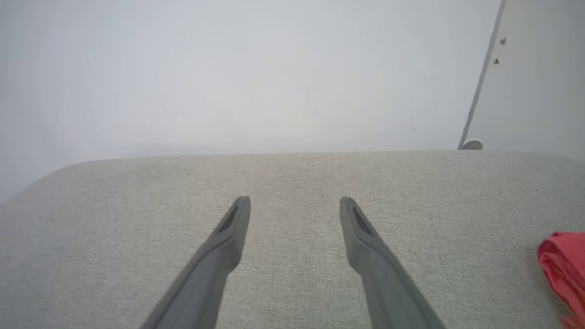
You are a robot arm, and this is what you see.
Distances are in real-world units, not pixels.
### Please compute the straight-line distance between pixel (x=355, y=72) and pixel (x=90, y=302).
525 millimetres

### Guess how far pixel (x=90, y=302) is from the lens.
209 millimetres

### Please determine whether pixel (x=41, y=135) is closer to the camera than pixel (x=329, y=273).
no

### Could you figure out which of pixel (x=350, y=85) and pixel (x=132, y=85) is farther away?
pixel (x=132, y=85)

